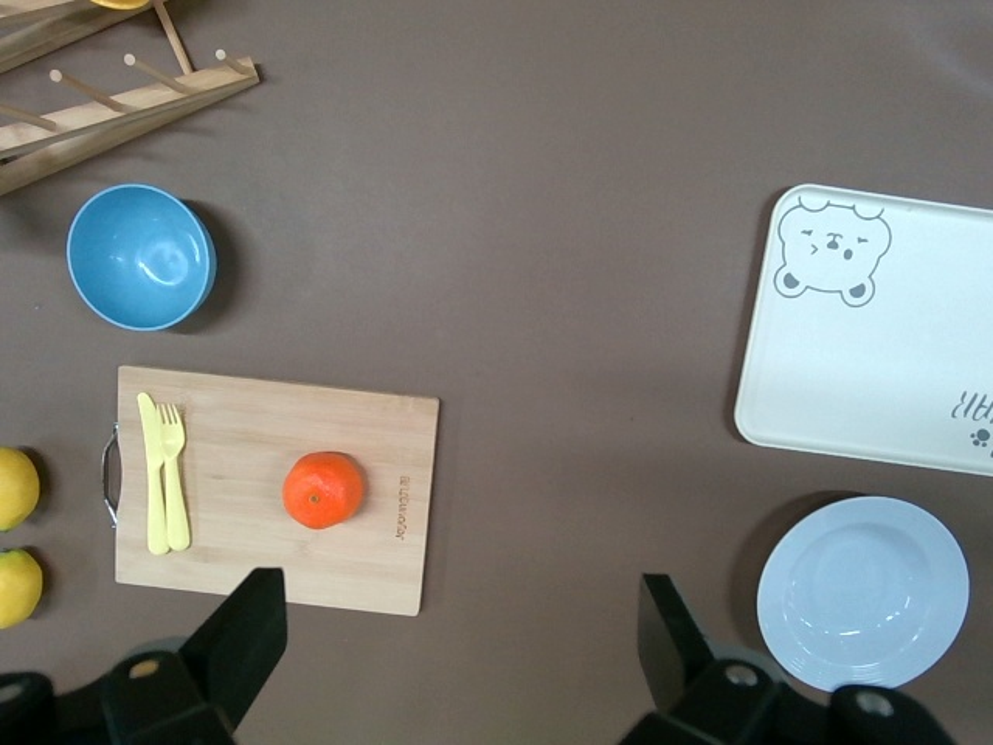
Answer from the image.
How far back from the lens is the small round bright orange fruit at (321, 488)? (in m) about 0.567 m
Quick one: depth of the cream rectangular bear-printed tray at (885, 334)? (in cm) about 61.0 cm
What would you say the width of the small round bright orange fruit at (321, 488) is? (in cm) about 8.0 cm
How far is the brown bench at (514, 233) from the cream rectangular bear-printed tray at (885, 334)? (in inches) about 15.5 in
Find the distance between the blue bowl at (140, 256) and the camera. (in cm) about 59.2 cm
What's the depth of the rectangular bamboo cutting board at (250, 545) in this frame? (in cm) about 63.8 cm
